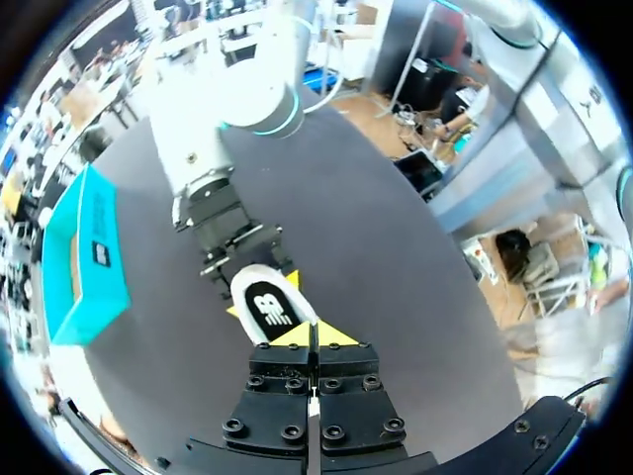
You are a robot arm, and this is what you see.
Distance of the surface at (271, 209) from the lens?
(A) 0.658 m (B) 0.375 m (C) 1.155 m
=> (B) 0.375 m
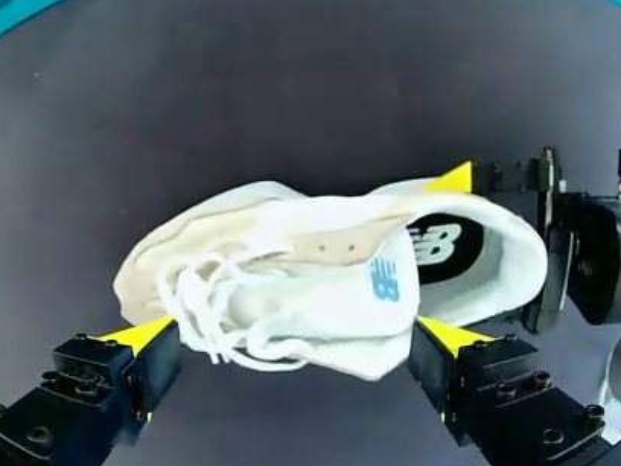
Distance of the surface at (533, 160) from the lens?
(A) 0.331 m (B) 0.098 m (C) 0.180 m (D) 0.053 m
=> (C) 0.180 m
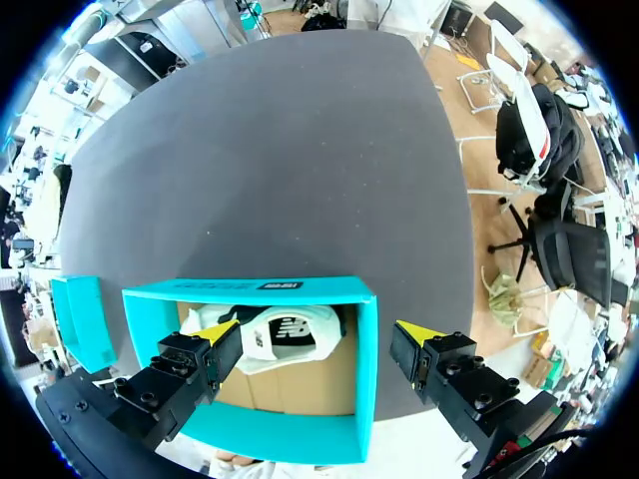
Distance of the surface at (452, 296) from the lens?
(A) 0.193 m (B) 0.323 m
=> (B) 0.323 m
